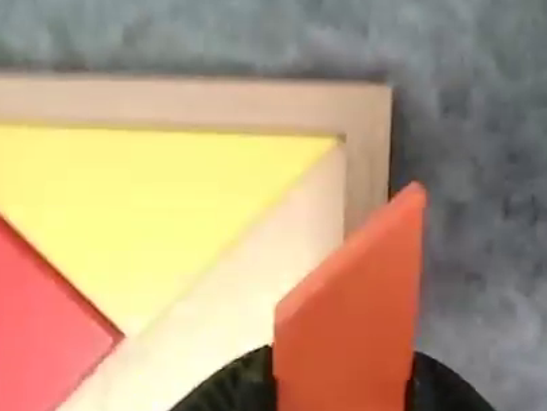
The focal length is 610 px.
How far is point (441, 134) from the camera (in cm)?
14.0
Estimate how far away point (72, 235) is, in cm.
14.4
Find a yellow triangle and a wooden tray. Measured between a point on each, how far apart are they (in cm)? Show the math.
Yellow triangle: pixel (131, 198), depth: about 14.1 cm
Wooden tray: pixel (368, 125), depth: about 13.3 cm
Difference in the image plane: about 5.7 cm
Depth difference = 14.1 - 13.3 = 0.8 cm
Straight-line distance = sqrt(difference in the image plane^2 + depth difference^2) = sqrt(5.7^2 + 0.8^2) = 5.8 cm
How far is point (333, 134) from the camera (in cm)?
13.4
